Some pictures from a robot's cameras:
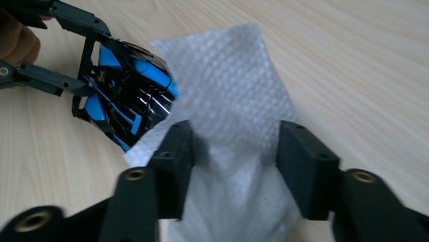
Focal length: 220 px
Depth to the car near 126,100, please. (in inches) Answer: ~5.9 inches
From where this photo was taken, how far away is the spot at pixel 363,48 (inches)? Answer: ~6.1 inches
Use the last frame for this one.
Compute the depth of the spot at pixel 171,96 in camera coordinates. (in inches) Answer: ~5.7 inches
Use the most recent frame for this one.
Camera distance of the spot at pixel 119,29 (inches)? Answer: ~10.2 inches
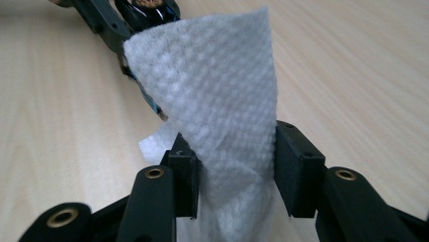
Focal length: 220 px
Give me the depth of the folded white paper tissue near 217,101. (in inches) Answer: ~2.8 inches
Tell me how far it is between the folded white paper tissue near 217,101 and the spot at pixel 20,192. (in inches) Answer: ~6.0 inches
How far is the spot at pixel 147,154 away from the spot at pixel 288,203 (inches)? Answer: ~4.0 inches
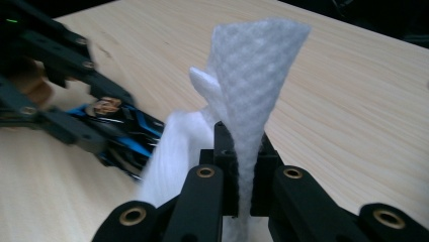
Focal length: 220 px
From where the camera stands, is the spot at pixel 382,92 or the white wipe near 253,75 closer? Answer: the white wipe near 253,75
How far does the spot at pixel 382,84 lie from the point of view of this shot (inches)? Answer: ~10.1 inches
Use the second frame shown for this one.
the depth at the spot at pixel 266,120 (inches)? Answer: ~3.3 inches
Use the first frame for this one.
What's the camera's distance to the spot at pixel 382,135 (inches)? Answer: ~4.9 inches
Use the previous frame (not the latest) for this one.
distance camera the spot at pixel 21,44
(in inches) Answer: ~8.8 inches
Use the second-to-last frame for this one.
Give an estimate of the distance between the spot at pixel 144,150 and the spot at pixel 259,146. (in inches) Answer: ~3.7 inches
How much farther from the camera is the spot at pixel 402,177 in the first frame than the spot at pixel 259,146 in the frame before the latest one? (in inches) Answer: 1.2 inches
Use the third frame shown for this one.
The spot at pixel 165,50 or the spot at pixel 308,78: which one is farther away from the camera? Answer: the spot at pixel 165,50
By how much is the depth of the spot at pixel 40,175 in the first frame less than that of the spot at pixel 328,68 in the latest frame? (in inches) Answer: 3.9 inches
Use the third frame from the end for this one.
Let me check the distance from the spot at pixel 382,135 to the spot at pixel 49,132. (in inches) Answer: ~10.3 inches
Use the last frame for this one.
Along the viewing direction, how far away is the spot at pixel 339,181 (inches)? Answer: ~7.1 inches
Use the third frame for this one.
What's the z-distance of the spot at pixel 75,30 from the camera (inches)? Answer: ~14.6 inches
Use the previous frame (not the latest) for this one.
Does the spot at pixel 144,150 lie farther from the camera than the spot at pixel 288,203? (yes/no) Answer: yes
